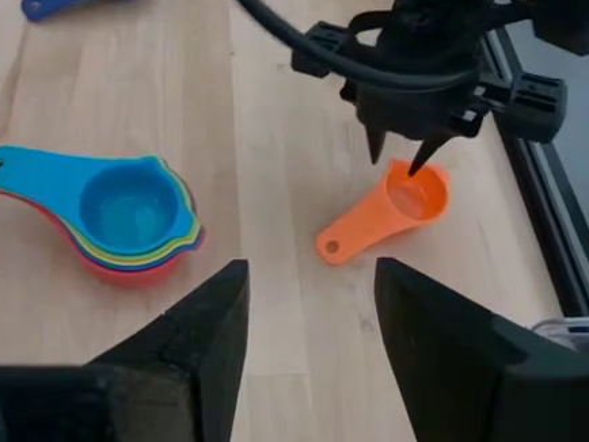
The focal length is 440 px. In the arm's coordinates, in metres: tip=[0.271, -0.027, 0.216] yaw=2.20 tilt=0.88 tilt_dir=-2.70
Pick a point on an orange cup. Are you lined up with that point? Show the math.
Orange cup: at (403, 204)
Where the gripper would land if it went straight down: (212, 379)
Offset right in the picture ≈ 0.158 m
Offset up in the picture ≈ 0.147 m
Picture right, in the arm's axes = (cos(yaw), sin(yaw)) = (cos(2.20), sin(2.20)) = (-0.589, 0.808)
Picture up, in the arm's axes = (-sin(yaw), cos(yaw)) = (-0.808, -0.589)
Move = offset right × picture right + offset up × picture up = 0.158 × (-0.589, 0.808) + 0.147 × (-0.808, -0.589) = (-0.212, 0.041) m
New position = tip + move = (0.271, -0.027) + (-0.212, 0.041) = (0.059, 0.014) m
Distance to move = √((-0.212)² + 0.041²) = 0.216 m
Lined up (within 0.02 m)? 0.216 ≥ 0.02, so no
